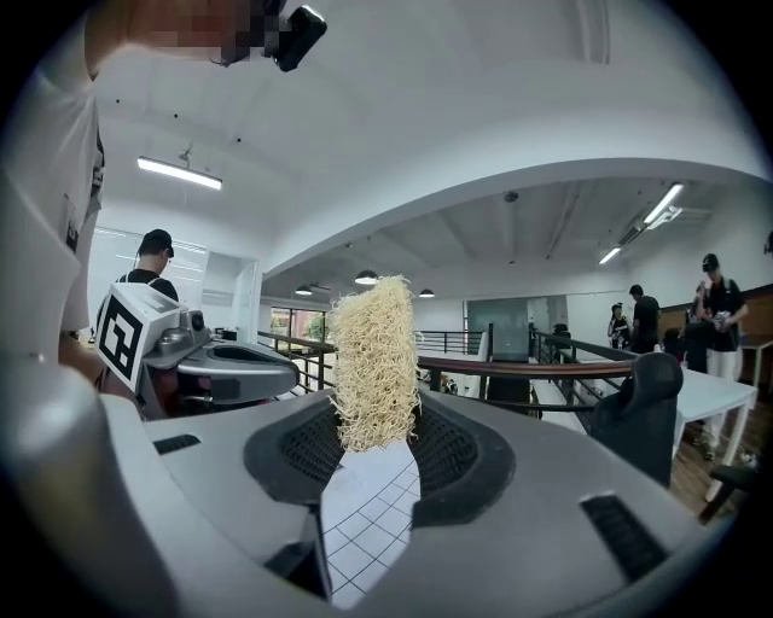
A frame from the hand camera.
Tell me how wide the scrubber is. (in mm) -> Approximately 40 mm.
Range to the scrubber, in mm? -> Approximately 83 mm.
